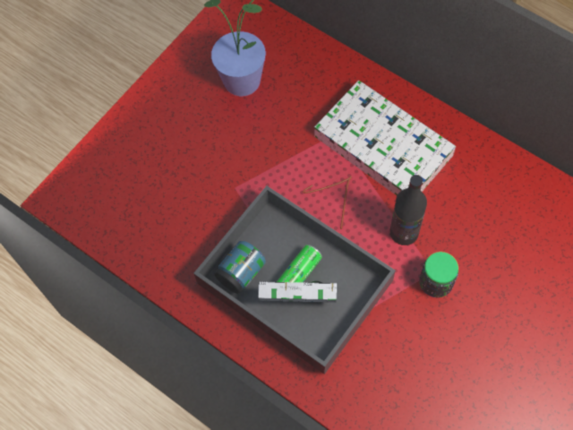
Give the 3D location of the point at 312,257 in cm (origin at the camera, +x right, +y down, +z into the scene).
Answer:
(6.4, 10.7, 224.1)

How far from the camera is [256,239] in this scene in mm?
2321

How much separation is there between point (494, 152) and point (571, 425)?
740 millimetres

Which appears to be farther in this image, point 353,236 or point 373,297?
point 353,236

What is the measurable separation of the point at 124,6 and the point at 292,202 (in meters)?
1.630

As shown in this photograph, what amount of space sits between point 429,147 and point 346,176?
23.3cm

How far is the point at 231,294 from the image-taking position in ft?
7.416

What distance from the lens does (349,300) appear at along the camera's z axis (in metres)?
2.244

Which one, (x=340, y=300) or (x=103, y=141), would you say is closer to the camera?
(x=340, y=300)

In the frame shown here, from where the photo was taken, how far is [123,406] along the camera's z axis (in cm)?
288.0

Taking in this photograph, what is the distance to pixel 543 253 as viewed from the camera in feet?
7.502

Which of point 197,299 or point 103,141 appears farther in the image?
point 103,141

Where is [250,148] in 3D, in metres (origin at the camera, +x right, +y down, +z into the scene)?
(-0.099, -0.183, 2.438)

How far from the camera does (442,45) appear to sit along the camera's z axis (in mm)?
2297

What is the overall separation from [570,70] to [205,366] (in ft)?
3.522

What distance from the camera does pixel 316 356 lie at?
2113 mm

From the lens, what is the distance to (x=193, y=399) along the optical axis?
8.051ft
